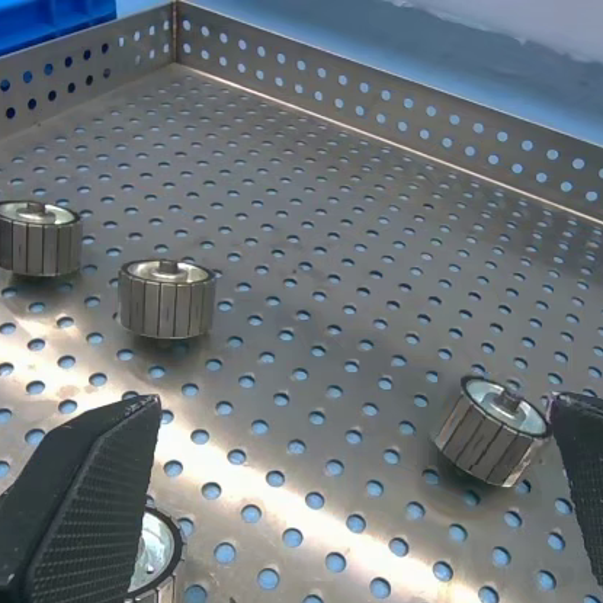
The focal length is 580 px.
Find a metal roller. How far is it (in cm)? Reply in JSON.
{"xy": [163, 294], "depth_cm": 22.3}
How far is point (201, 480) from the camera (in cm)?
20.4
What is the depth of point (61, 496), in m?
0.066
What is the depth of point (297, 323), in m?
0.273
